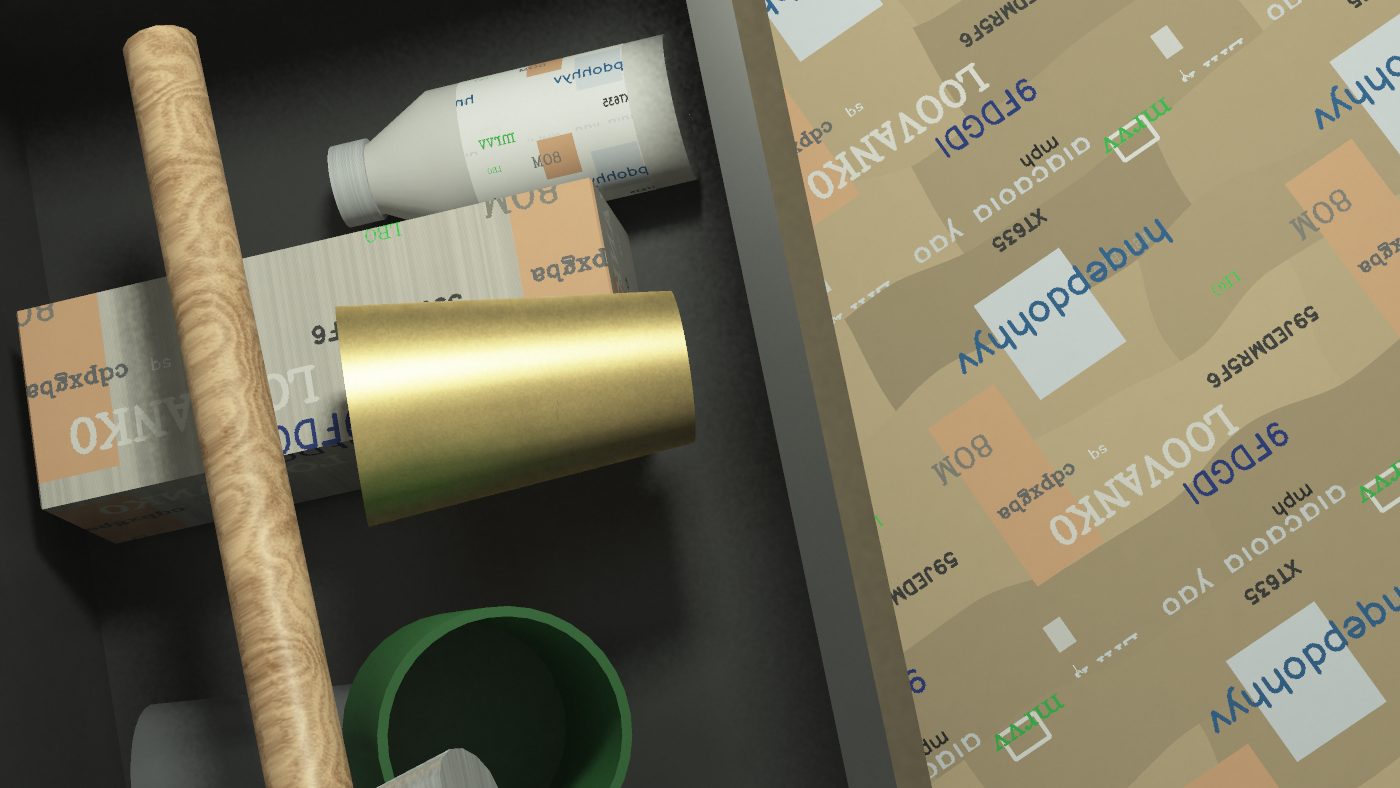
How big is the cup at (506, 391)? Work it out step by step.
Real size ≈ 10.7 cm
Opposite edges: (350, 416), (688, 364)
Size in the image = √((688 - 350)² + (416 - 364)²) = 342 px
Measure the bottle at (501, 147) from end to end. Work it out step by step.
Real size ≈ 13.0 cm
Opposite edges: (332, 187), (687, 105)
Size in the image = √((687 - 332)² + (187 - 105)²) = 364 px
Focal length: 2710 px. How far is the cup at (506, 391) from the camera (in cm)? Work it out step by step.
Distance = focal length · real size / size in the image = 2710 · 10.7 / 342 = 84.8 cm
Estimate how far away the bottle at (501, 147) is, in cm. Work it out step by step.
Distance = focal length · real size / size in the image = 2710 · 13.0 / 364 = 96.8 cm
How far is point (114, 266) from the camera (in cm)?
101.6
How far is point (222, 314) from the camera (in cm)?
84.2
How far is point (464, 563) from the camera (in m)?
0.978
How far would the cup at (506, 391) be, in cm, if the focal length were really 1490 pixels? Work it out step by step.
Distance = focal length · real size / size in the image = 1490 · 10.7 / 342 = 46.6 cm
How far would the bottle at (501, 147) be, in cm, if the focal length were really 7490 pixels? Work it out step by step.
Distance = focal length · real size / size in the image = 7490 · 13.0 / 364 = 267.5 cm
